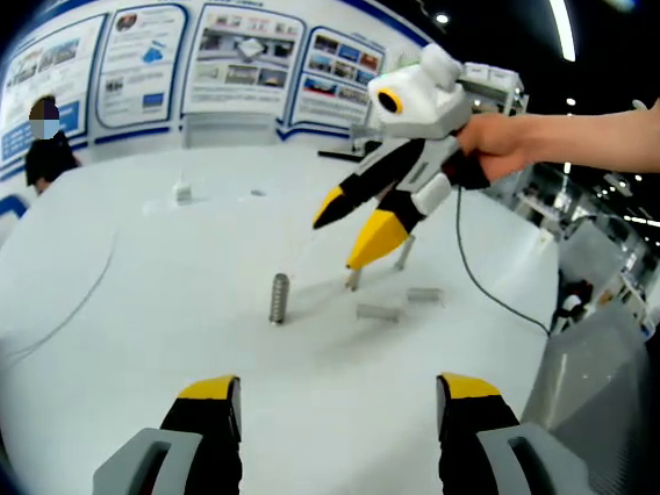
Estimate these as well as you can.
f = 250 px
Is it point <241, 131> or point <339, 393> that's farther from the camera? Point <241, 131> is deeper.
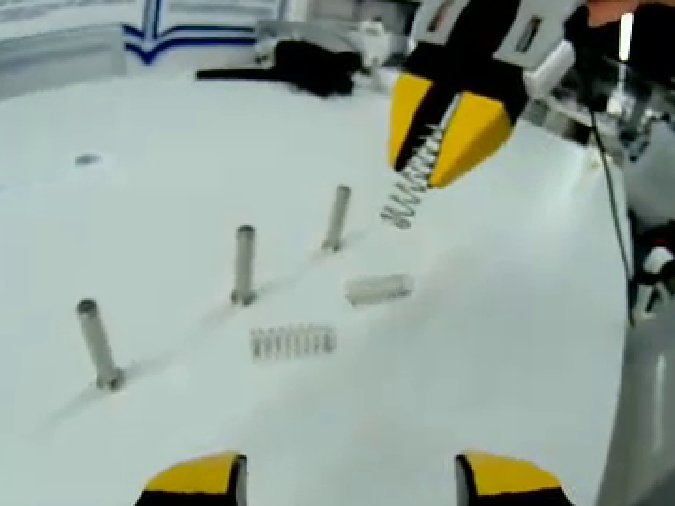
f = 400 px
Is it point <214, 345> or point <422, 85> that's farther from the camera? Point <214, 345> is deeper.
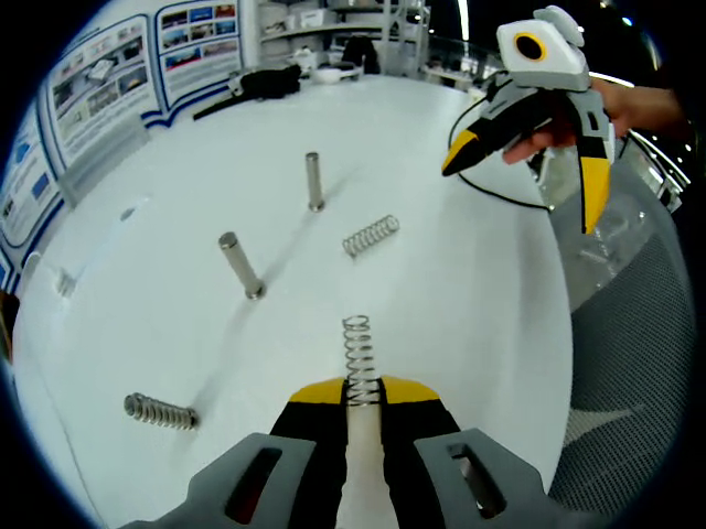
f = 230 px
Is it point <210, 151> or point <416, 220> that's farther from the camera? Point <210, 151> is deeper.
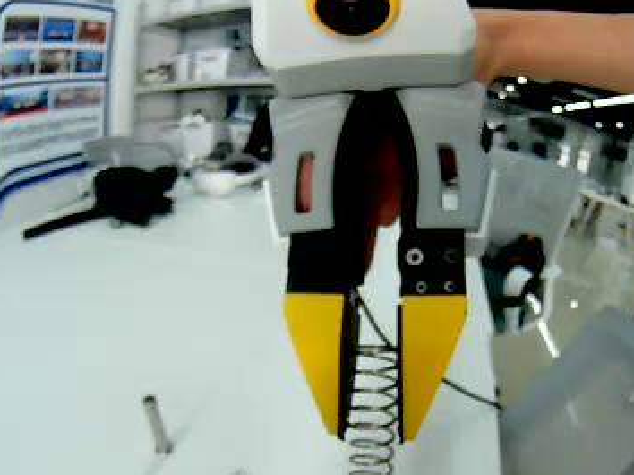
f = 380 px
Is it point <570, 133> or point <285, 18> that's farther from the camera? Point <570, 133> is deeper.
